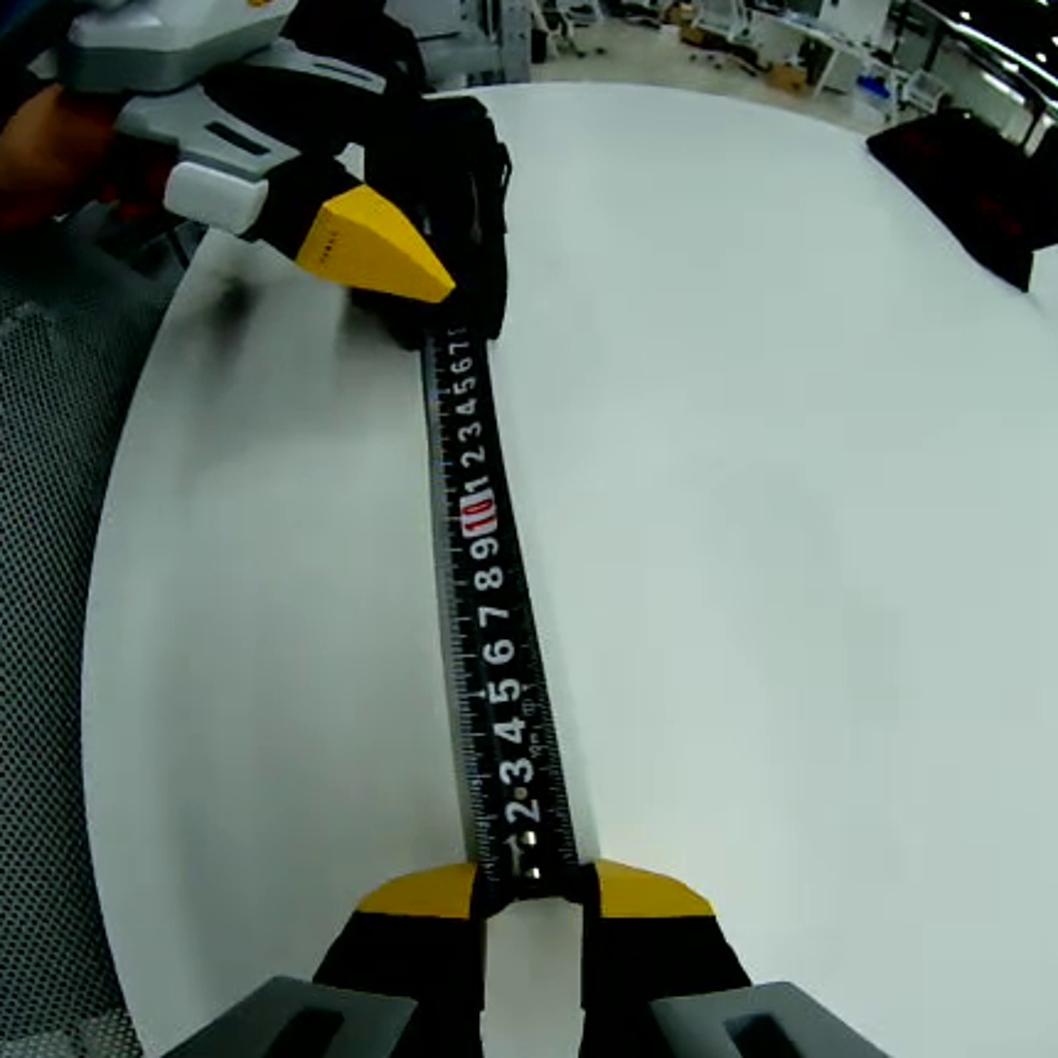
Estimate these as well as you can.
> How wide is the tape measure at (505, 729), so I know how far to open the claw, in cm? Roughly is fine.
2 cm.
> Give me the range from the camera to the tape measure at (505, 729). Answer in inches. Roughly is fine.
5 in.
